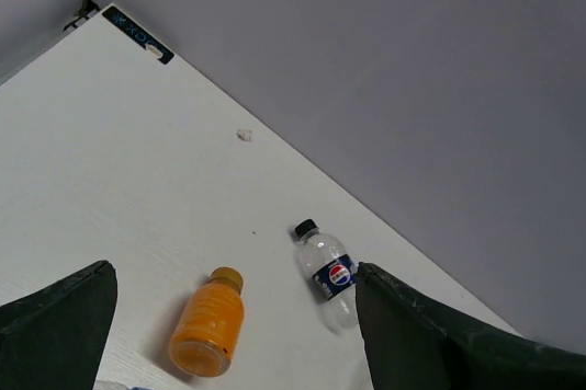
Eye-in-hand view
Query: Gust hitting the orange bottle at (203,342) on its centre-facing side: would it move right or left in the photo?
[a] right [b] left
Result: b
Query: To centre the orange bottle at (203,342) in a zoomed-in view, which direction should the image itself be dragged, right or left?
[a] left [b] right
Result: b
